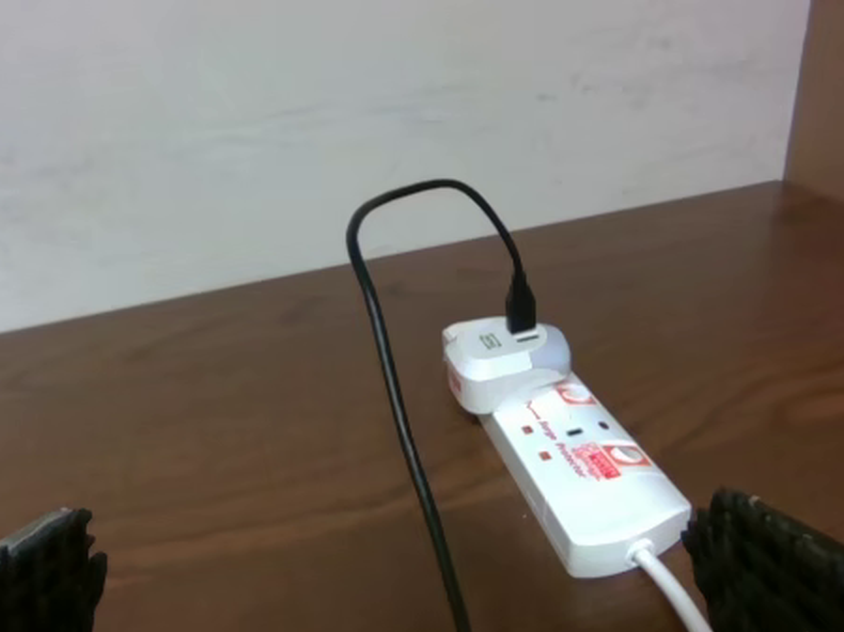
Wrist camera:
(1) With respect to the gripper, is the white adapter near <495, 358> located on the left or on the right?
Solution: Right
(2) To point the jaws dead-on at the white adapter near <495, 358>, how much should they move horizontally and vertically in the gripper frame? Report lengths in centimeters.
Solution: 6.5 centimetres right, 8.2 centimetres down
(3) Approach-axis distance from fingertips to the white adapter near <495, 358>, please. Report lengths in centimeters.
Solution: 23.4 centimetres
